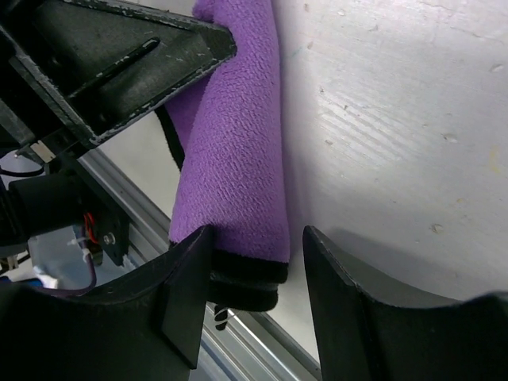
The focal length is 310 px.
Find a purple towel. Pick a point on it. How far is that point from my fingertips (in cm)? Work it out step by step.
Where the fingertips would meet: at (257, 233), depth ≈ 14.9 cm
Purple towel: at (226, 117), depth ≈ 14.0 cm
Ahead = object depth - fingertip depth = 14.0 - 14.9 = -0.9 cm
Right of the fingertips ≈ -1.4 cm
Down from the fingertips ≈ -5.3 cm
Straight-line distance = sqrt(ahead^2 + right^2 + down^2) = sqrt((-0.9)^2 + (-1.4)^2 + (-5.3)^2) = 5.6 cm
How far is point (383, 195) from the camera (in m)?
0.134
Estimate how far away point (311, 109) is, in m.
0.147
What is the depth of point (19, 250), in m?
0.307
